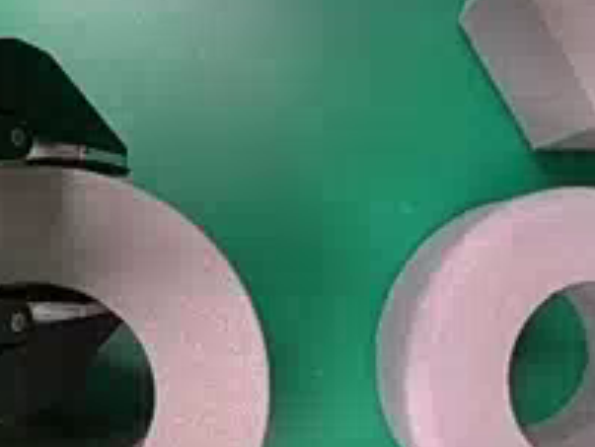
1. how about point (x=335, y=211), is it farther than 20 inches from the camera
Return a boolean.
False
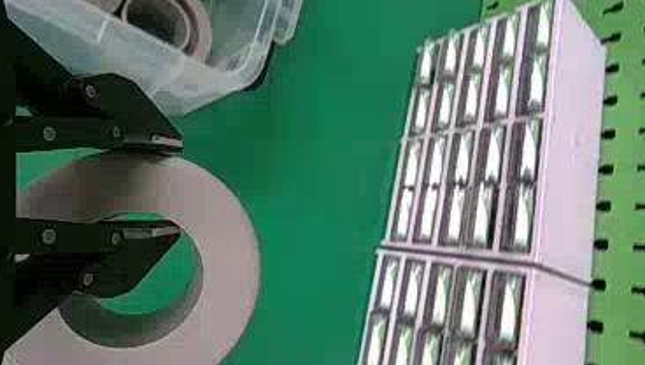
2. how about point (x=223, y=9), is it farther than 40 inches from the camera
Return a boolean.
False
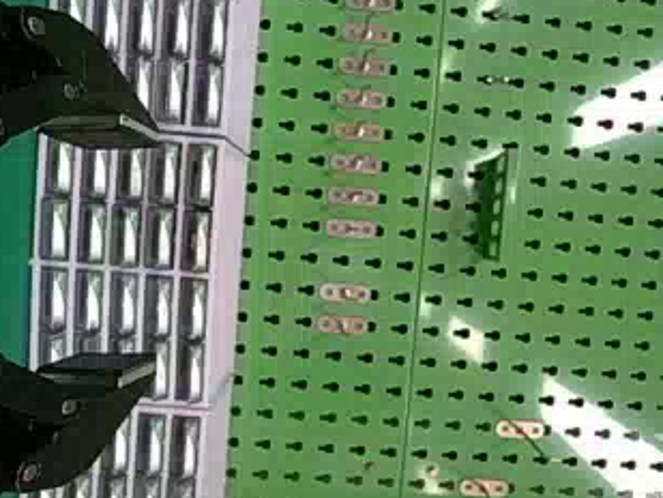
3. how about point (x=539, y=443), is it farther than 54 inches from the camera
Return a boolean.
False
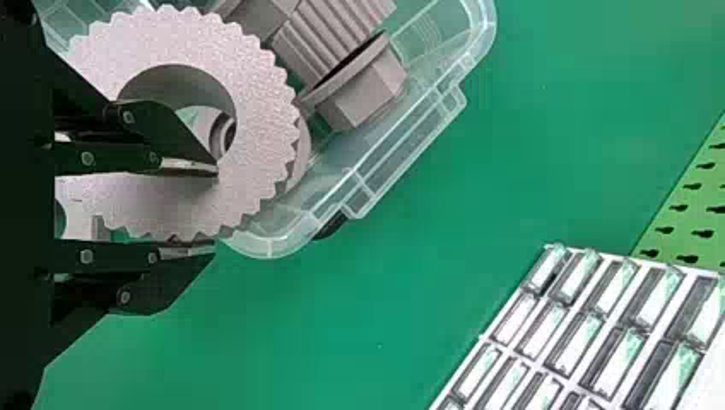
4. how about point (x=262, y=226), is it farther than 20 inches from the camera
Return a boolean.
False
